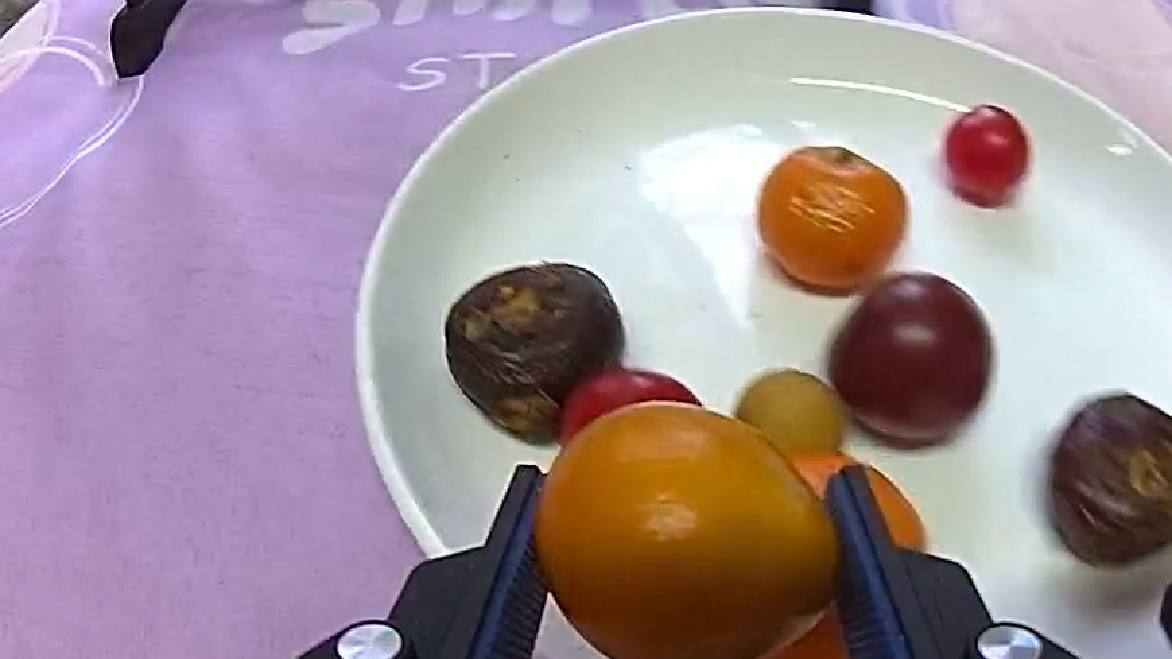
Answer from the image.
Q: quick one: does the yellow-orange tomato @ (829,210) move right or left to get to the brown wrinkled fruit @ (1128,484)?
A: Right.
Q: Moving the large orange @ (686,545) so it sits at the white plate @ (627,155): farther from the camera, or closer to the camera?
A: Farther.
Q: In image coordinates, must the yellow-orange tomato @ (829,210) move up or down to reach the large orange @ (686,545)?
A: Down.
